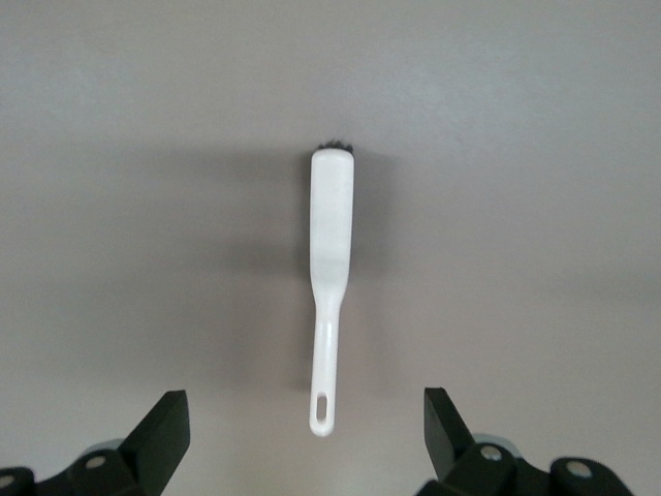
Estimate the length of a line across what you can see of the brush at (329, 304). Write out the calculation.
Real span ≈ 27.8 cm
Edges: (327, 435), (332, 148)
Apparent span = √((332 − 327)² + (435 − 148)²) = 287 px
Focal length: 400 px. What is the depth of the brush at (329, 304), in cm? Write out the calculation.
Distance from the camera = focal length × real span / apparent span = 400 × 27.8 / 287 = 38.7 cm
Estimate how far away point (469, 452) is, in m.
0.106
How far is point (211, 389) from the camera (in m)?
0.497
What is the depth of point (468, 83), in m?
0.374
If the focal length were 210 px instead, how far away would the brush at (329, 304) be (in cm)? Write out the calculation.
Distance from the camera = focal length × real span / apparent span = 210 × 27.8 / 287 = 20.3 cm
